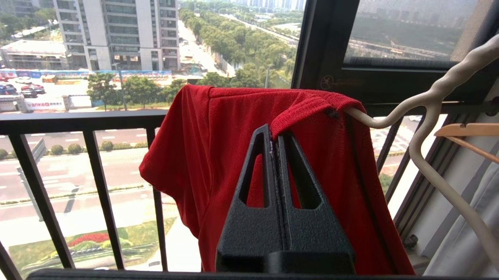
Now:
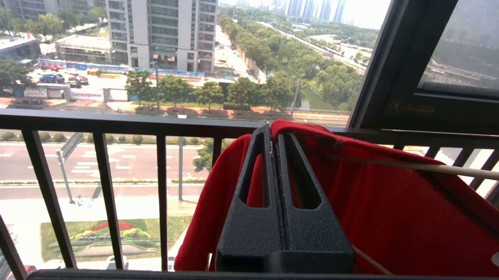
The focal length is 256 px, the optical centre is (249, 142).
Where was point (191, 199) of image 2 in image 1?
[171, 201]
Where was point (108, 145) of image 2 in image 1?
[77, 155]
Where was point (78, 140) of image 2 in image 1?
[42, 152]
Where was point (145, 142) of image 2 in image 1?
[116, 148]
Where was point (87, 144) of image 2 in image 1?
[52, 156]
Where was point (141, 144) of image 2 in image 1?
[112, 151]
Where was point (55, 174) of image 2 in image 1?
[19, 193]
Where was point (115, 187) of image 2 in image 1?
[89, 199]
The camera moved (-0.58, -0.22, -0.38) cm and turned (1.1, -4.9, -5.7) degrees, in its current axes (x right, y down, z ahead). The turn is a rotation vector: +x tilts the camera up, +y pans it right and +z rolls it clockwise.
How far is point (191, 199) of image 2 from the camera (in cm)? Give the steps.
Match in image 1: (171, 201)
Lens distortion: small
Without the rotation = (171, 201) rotated by (-1.1, 4.9, 5.7) degrees = (189, 198)
Disparity in x = 189 - 191 = -2 px, too small to triangulate
Depth by eye ~ 75.6 cm
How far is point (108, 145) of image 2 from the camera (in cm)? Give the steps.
Match in image 1: (77, 155)
Lens distortion: small
Without the rotation = (77, 155) rotated by (-1.1, 4.9, 5.7) degrees = (106, 144)
Disparity in x = 106 - 108 = -2 px, too small to triangulate
Depth by eye ~ 66.1 cm
